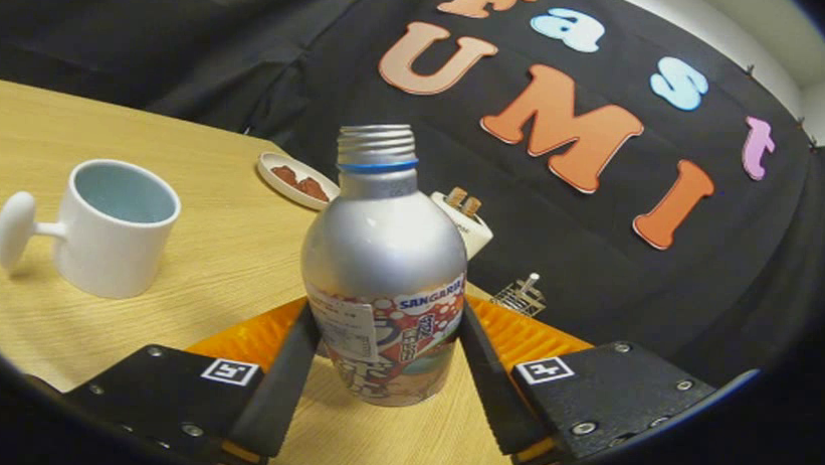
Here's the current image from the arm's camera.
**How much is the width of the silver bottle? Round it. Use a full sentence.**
For the silver bottle, the width is 6 centimeters.

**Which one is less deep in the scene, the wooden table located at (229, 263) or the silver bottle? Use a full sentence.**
The wooden table and the silver bottle differ in depth, and the closer of them is the silver bottle.

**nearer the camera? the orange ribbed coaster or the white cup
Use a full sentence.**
Of the orange ribbed coaster and the white cup, the lower depth value goes to the orange ribbed coaster.

